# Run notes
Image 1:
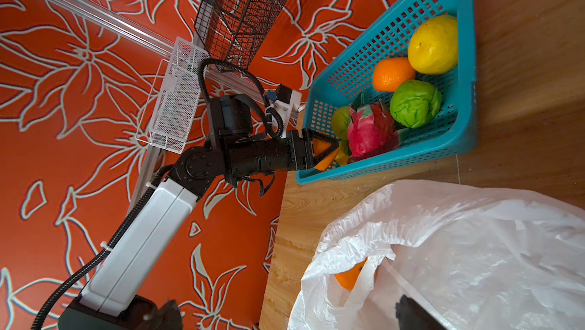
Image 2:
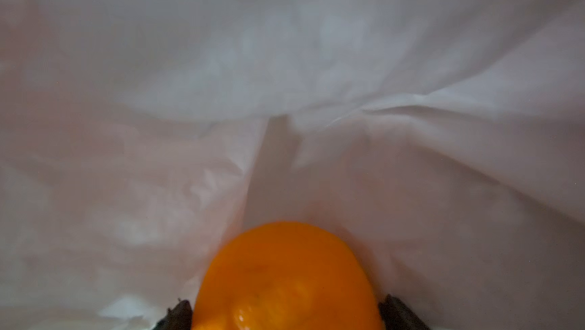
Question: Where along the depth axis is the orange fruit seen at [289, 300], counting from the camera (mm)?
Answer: roughly 78 millimeters

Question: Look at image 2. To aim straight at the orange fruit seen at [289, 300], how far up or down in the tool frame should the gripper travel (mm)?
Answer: up 18 millimeters

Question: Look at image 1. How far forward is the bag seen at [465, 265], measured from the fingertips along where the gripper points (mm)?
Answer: roughly 146 millimeters

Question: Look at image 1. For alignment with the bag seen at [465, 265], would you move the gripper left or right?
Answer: right

